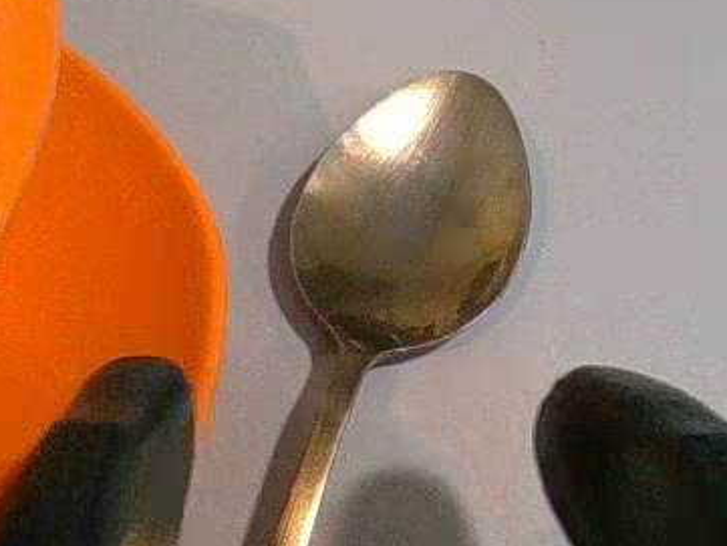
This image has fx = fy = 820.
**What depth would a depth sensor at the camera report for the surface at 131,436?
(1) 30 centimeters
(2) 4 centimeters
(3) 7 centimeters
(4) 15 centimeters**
(3) 7 centimeters

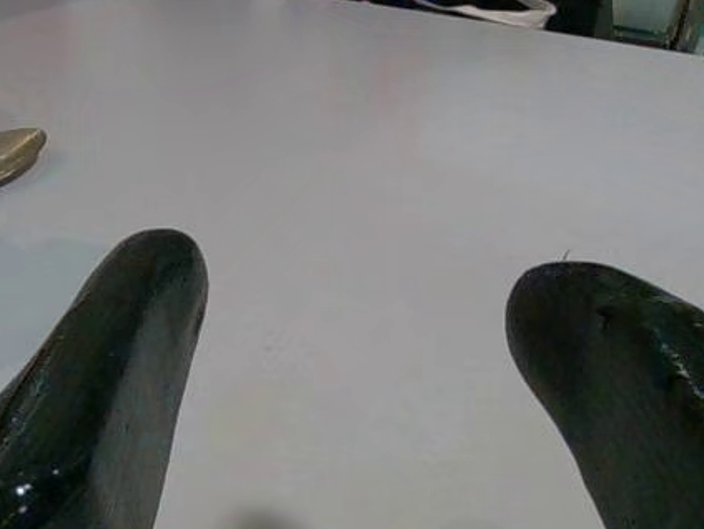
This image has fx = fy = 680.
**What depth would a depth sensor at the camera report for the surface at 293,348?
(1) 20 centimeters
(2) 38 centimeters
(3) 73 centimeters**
(1) 20 centimeters

